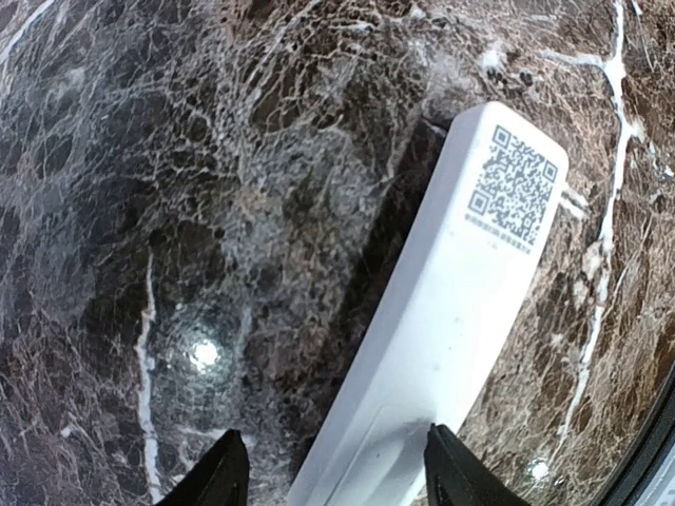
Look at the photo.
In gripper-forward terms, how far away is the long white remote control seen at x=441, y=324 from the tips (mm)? 13mm
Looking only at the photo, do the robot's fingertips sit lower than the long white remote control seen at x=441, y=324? yes
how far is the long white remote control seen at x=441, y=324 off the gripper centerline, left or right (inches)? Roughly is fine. 1in to the right
